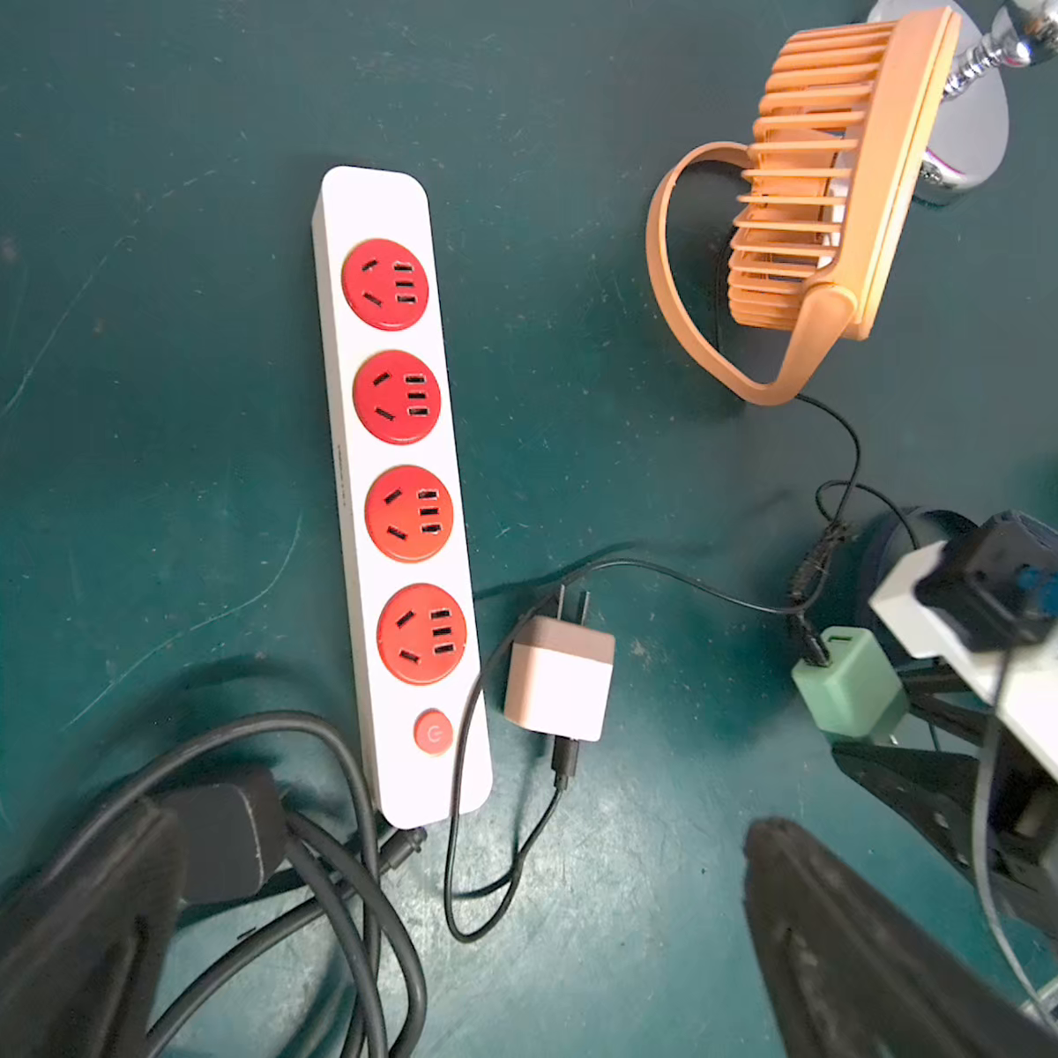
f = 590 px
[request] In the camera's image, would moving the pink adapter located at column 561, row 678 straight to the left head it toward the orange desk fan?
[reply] no
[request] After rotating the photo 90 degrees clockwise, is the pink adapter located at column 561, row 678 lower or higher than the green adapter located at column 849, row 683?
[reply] higher
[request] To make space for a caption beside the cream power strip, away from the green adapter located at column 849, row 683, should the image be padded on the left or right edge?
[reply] left
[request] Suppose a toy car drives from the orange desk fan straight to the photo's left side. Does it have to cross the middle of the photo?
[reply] yes
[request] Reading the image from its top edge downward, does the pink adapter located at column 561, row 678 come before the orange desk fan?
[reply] no
